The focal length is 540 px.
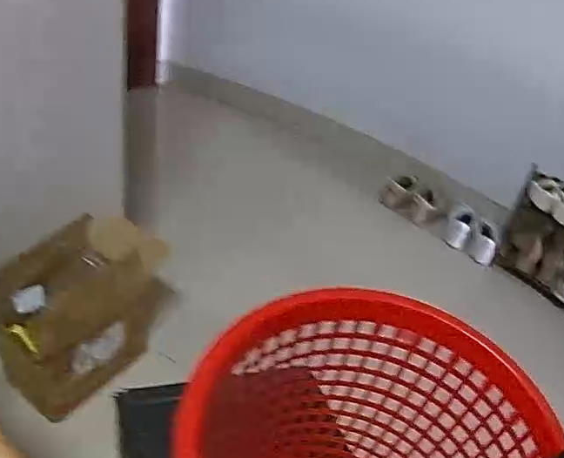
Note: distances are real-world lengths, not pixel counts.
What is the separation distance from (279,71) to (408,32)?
54.7 cm

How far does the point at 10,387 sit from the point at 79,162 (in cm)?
46.1

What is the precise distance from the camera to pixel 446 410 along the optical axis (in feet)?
0.993

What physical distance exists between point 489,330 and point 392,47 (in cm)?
96.1

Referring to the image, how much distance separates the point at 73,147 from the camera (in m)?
0.867

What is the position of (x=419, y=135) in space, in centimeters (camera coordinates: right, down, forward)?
(48.7, -33.8, 183.7)

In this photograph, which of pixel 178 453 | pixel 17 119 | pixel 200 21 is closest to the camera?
pixel 178 453

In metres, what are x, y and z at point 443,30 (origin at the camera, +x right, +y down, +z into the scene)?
(0.545, -0.653, 1.618)

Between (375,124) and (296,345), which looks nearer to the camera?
(296,345)

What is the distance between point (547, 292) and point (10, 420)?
151.1 cm

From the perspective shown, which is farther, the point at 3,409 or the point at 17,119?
the point at 3,409

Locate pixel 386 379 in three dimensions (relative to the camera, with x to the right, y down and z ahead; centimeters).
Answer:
(6.6, 8.7, 31.3)

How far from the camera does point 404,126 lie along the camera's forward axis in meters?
1.852

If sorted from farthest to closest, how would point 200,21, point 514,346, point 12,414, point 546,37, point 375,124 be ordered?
1. point 200,21
2. point 375,124
3. point 546,37
4. point 514,346
5. point 12,414

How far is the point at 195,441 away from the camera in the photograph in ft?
0.637

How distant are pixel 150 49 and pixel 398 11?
3.426 feet

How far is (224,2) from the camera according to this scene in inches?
78.01

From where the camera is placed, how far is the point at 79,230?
3.122 feet

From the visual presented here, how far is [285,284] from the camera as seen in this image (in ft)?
4.343

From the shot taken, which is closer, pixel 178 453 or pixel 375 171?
pixel 178 453

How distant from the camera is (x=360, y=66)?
1834mm

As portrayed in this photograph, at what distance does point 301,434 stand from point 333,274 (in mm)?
1065

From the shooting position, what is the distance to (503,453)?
270 millimetres
